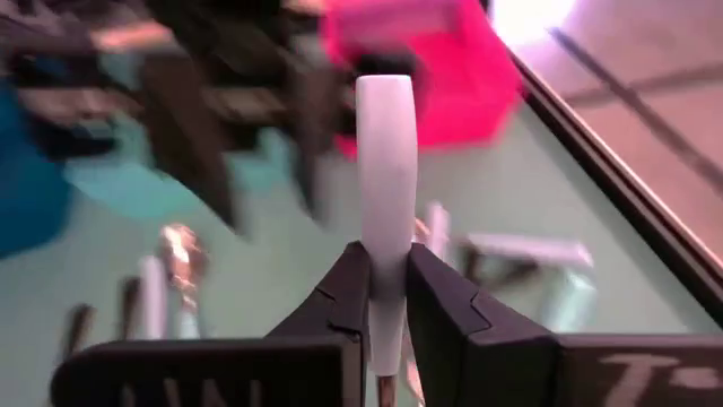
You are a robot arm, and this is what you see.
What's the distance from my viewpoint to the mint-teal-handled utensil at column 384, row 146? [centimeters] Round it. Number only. 8
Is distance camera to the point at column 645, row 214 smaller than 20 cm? No.
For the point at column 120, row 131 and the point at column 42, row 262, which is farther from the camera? point at column 42, row 262
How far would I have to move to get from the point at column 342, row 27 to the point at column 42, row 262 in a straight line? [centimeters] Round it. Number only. 45
